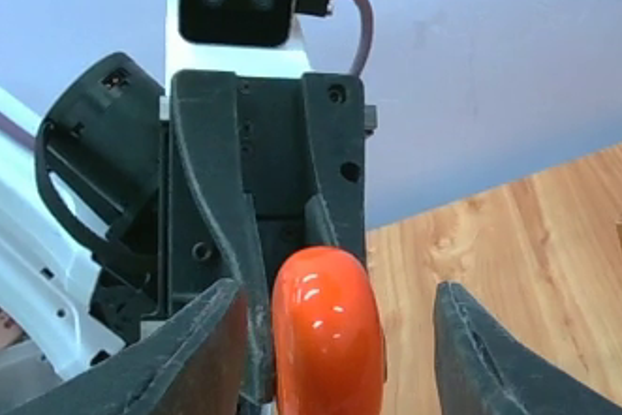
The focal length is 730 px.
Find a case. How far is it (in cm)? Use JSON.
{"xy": [329, 350], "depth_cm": 15.2}
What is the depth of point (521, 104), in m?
0.743
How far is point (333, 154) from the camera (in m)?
0.242
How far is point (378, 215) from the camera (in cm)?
80.8
